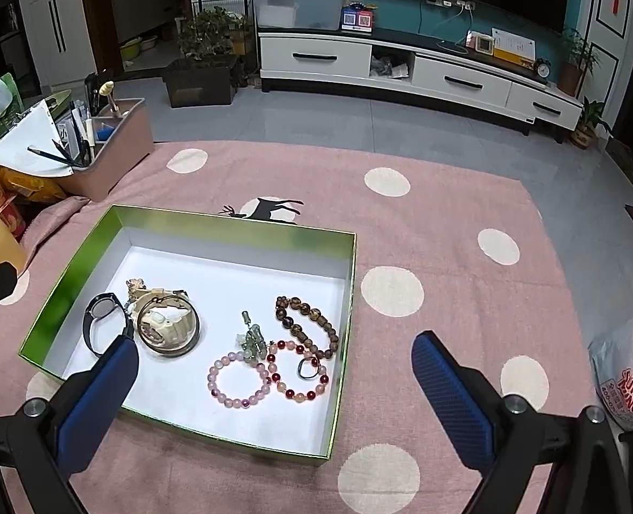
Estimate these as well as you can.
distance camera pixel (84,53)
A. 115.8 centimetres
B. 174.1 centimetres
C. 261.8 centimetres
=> B. 174.1 centimetres
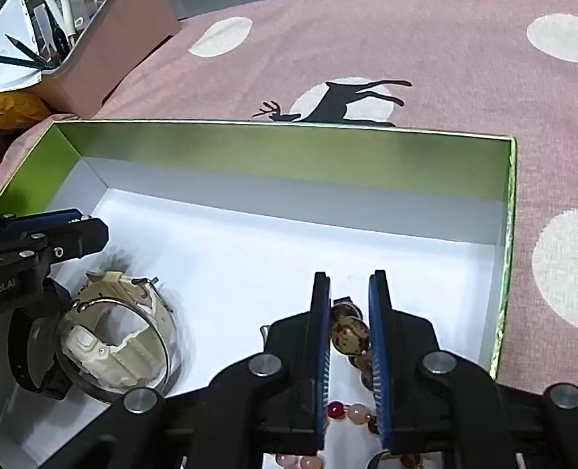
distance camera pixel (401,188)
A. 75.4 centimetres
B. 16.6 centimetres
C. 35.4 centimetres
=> B. 16.6 centimetres
